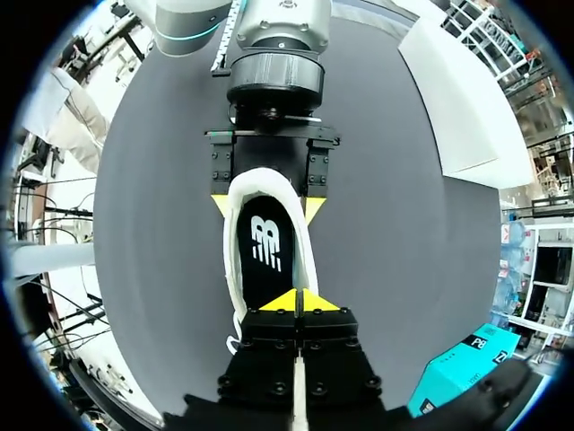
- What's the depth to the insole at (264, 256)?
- roughly 194 mm
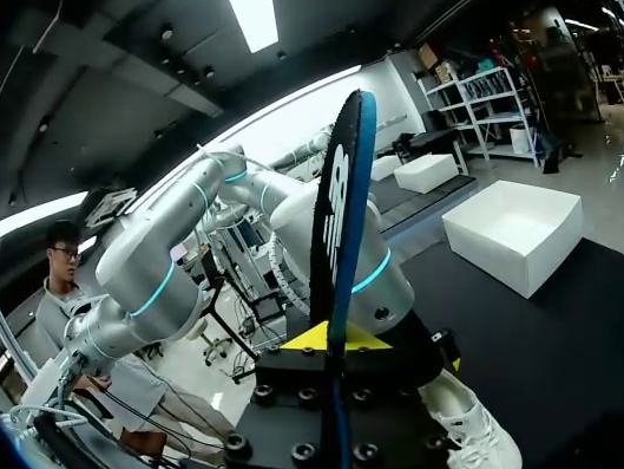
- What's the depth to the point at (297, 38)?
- roughly 3360 mm
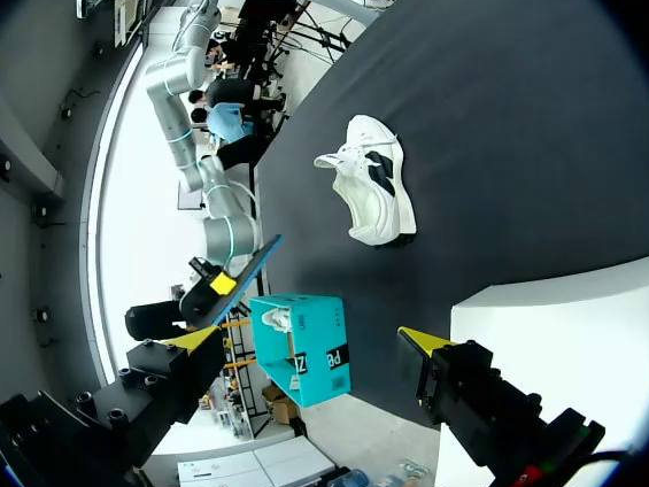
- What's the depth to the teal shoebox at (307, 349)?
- roughly 558 mm
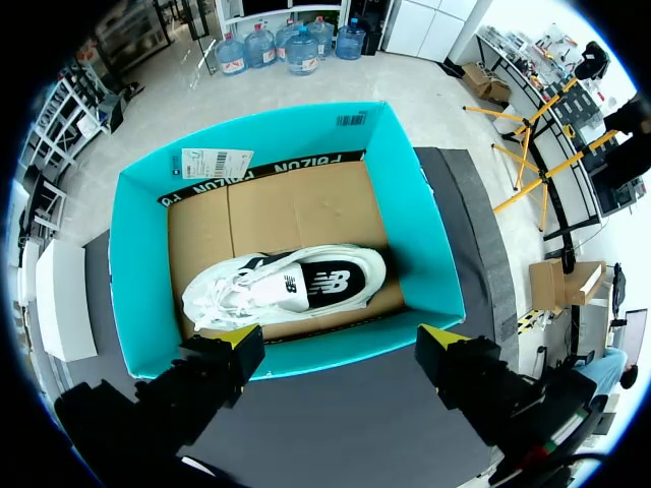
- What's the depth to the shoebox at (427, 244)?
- roughly 231 mm
